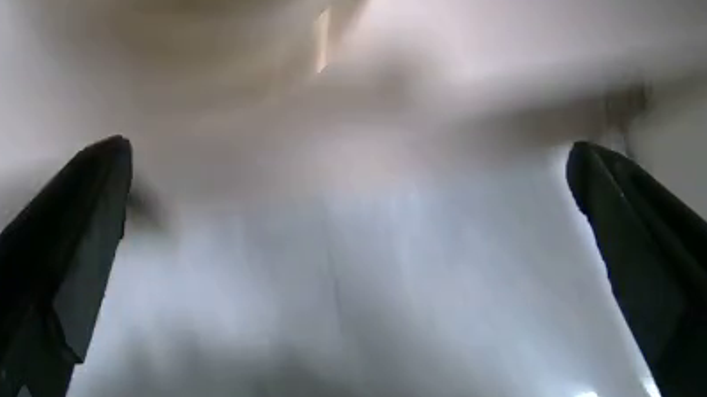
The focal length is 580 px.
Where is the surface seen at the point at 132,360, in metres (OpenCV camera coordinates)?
(-0.276, 0.201, 0.705)

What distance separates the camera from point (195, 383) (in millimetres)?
695

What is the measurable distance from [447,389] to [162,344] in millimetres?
343

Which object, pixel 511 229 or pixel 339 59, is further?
pixel 511 229

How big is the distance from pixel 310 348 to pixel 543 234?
293 mm

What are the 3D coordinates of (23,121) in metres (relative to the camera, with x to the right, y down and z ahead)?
(-0.166, -0.039, 0.276)

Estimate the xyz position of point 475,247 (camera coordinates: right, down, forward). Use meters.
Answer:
(0.135, 0.054, 0.665)

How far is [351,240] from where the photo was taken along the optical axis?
2.230ft

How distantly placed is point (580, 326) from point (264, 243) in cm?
36.4

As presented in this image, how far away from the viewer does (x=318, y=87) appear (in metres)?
0.269

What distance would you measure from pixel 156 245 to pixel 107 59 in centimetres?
47.2

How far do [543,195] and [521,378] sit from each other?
0.662 feet

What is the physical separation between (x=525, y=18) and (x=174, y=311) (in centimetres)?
57.7

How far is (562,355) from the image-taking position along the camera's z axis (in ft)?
2.138

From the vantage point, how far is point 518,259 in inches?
25.96

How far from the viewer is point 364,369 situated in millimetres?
675

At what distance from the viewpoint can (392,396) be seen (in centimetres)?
67.1

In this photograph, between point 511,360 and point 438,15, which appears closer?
point 438,15

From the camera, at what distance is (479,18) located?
26.0cm

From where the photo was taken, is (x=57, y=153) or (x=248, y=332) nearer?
(x=57, y=153)

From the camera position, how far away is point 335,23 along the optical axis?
266 millimetres
